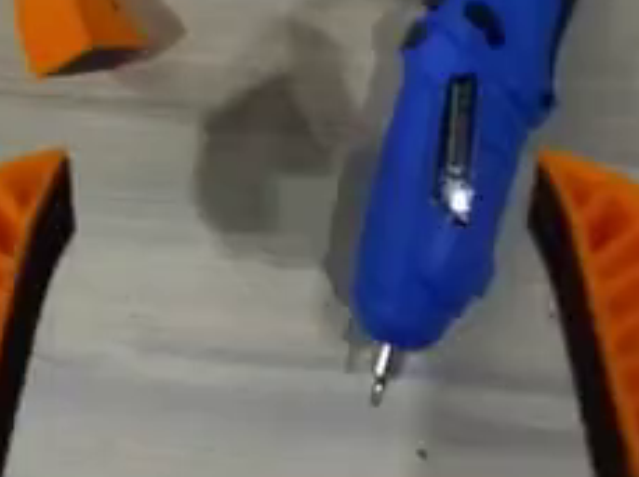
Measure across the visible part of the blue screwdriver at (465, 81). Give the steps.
Physical size ~ 5.4 cm
Edge pixels: (405, 67), (554, 104)
Size in pixels = sqrt((554 - 405)**2 + (104 - 67)**2) = 154 px
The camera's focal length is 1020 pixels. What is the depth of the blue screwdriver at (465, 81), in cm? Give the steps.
Distance from the camera = focal length * physical size / size in pixels = 1020 * 5.4 / 154 = 35.8 cm
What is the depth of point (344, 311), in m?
0.39
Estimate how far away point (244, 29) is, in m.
0.39
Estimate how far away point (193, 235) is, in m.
0.39
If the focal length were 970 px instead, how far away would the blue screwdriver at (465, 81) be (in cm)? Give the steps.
Distance from the camera = focal length * physical size / size in pixels = 970 * 5.4 / 154 = 34.0 cm
